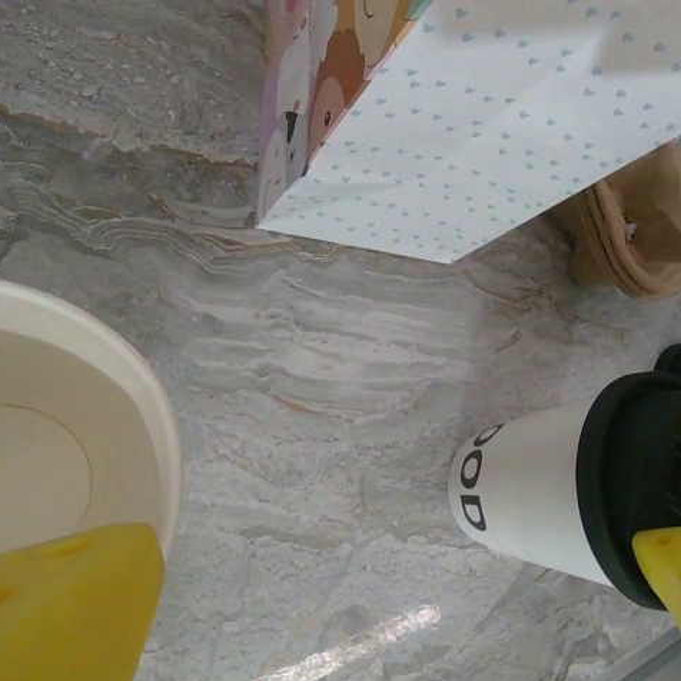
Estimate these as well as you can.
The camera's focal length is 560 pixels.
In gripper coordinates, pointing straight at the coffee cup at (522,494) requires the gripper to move down.
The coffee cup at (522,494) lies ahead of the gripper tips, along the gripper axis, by 11.5 cm.
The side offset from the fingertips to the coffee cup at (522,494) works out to 4.2 cm right.
